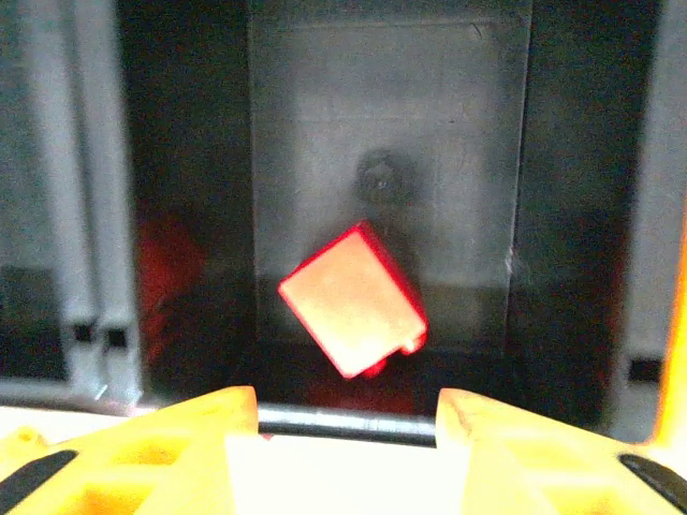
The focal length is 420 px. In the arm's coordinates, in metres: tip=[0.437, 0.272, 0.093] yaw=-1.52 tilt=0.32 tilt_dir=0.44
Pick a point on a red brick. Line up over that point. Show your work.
Red brick: pixel (352, 298)
Spot straight below the gripper: (363, 341)
Error right in the image ≈ -0.003 m
Error up in the image ≈ 0.013 m
Image right, in the arm's axes = (cos(yaw), sin(yaw)) = (cos(-1.52), sin(-1.52)) = (0.051, -0.999)
Image up, in the arm's axes = (-sin(yaw), cos(yaw)) = (0.999, 0.051)
Move = error right × image right + error up × image up = -0.003 × (0.051, -0.999) + 0.013 × (0.999, 0.051) = (0.013, 0.004) m
Target = tip + move = (0.437, 0.272) + (0.013, 0.004) = (0.450, 0.276) m
Length of the move = √(0.013² + 0.004²) = 0.014 m
Lined up before moving (within 0.02 m)? 0.014 < 0.02, so yes
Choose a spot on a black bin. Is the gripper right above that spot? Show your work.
Black bin: pixel (386, 140)
Spot straight below the gripper: (363, 341)
Error right in the image ≈ 0.005 m
Error up in the image ≈ 0.065 m
Image right, in the arm's axes = (cos(yaw), sin(yaw)) = (cos(-1.52), sin(-1.52)) = (0.051, -0.999)
Image up, in the arm's axes = (-sin(yaw), cos(yaw)) = (0.999, 0.051)
Move = error right × image right + error up × image up = 0.005 × (0.051, -0.999) + 0.065 × (0.999, 0.051) = (0.065, -0.002) m
Target = tip + move = (0.437, 0.272) + (0.065, -0.002) = (0.502, 0.270) m
Length of the move = √(0.065² + (-0.002)²) = 0.065 m
Lined up (within 0.02 m)? 0.065 ≥ 0.02, so no
